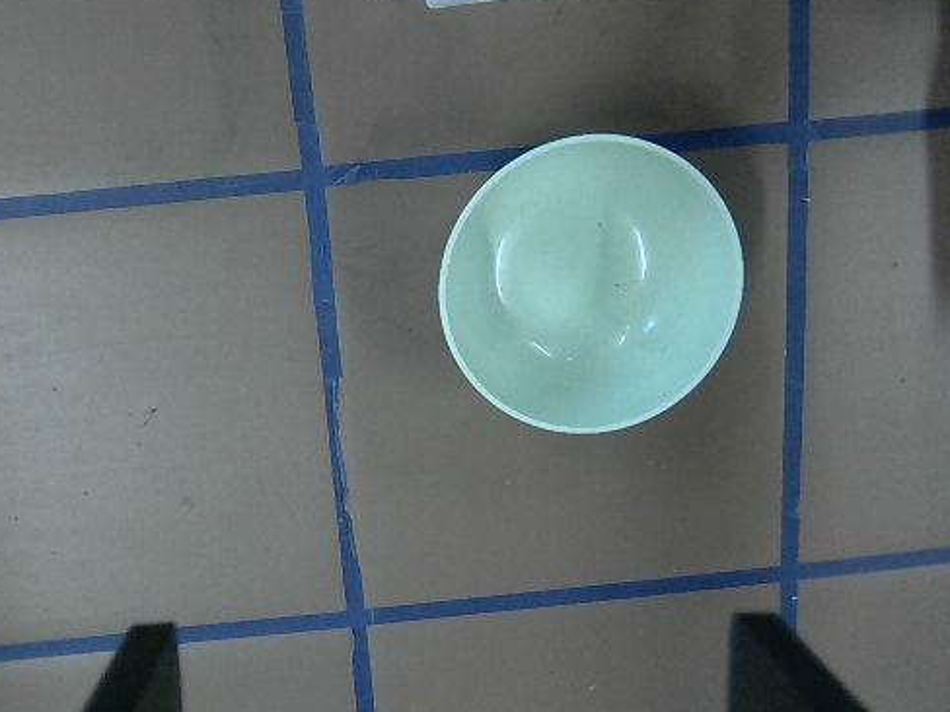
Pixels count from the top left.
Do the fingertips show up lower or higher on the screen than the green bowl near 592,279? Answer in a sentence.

The fingertips are lower in the photo.

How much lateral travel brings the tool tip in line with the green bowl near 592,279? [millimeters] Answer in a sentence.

The lateral move that lines the hand up with the green bowl near 592,279 is 93 mm right.

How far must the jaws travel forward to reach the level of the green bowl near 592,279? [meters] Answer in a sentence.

The axial distance from the jaws to the green bowl near 592,279 is 0.300 m.

